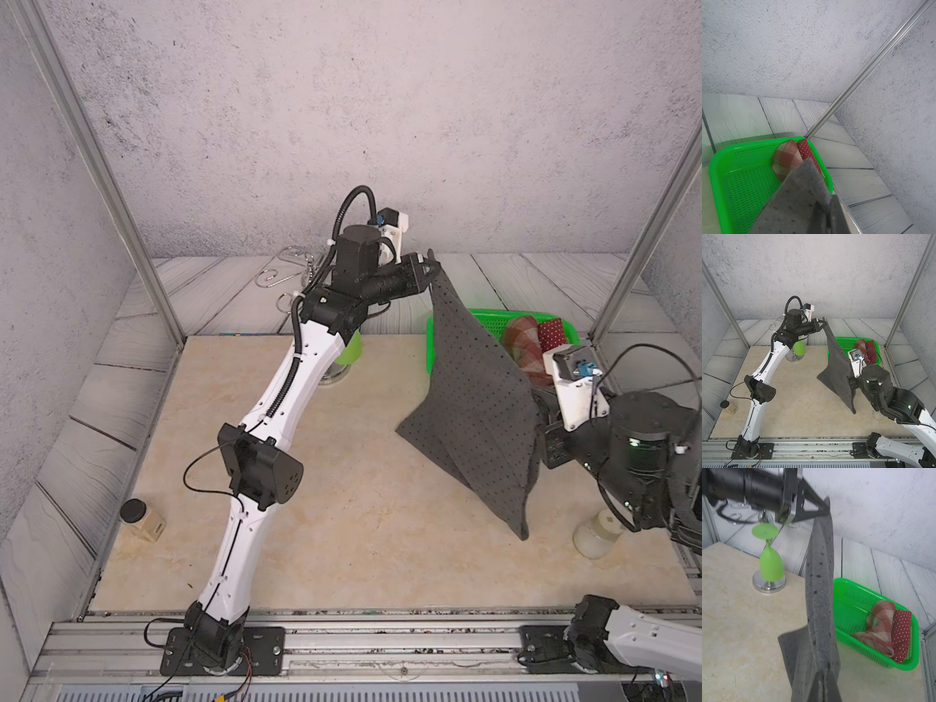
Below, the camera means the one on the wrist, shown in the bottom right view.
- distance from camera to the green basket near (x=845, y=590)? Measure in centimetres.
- 68.1 centimetres from the camera.
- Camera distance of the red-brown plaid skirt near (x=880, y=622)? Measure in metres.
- It's about 0.523 metres away.
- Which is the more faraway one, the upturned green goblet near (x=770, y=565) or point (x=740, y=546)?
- My answer is point (x=740, y=546).
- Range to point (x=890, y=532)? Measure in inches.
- Somewhere near 21.4 inches.
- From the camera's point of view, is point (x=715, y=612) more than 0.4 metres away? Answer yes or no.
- Yes
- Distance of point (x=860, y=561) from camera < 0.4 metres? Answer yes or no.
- No
